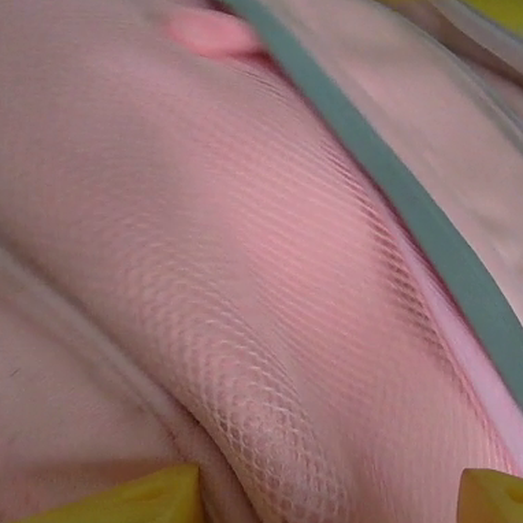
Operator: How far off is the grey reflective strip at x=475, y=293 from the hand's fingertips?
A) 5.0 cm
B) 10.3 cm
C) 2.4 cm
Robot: A
